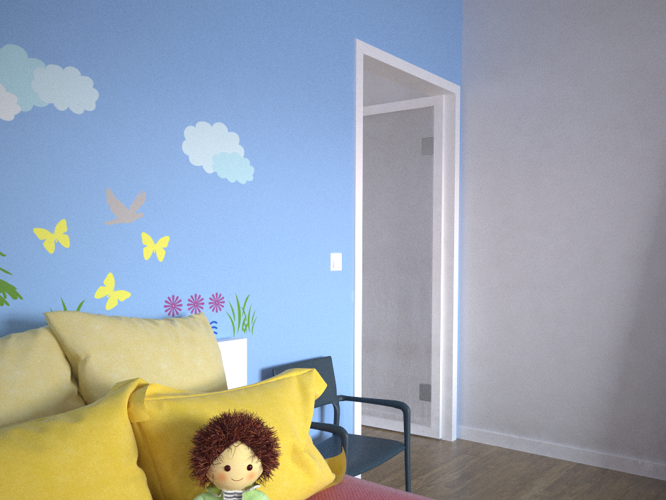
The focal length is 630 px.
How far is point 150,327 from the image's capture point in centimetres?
177

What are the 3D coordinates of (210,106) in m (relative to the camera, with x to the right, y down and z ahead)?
(-0.44, -0.52, 2.30)

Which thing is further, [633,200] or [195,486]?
[633,200]

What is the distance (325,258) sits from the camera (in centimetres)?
280

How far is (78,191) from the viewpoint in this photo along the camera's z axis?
1.90 meters

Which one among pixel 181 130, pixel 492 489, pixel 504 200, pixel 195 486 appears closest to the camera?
pixel 195 486

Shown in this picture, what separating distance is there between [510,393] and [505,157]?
1.36 m

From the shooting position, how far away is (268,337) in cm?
251

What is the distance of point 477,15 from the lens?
3.74 meters

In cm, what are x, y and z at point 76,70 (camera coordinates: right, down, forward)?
(-76, -53, 190)

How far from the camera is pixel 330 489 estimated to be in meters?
1.70

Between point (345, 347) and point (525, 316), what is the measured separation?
1207 millimetres

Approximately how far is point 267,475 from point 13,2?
1.44 metres

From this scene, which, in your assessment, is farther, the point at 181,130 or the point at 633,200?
the point at 633,200

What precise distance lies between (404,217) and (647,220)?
53.9 inches

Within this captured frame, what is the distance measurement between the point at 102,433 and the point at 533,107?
9.83 feet

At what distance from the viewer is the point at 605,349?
3.25 metres

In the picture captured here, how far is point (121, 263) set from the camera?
6.59 feet

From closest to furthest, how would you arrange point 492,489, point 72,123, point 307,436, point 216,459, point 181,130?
point 216,459 → point 307,436 → point 72,123 → point 181,130 → point 492,489

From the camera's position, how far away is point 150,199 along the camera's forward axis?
6.87 feet

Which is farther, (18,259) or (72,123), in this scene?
(72,123)

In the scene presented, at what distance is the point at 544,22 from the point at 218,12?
200 cm

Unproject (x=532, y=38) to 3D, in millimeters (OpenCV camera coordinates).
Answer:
(1111, -1178, 3532)
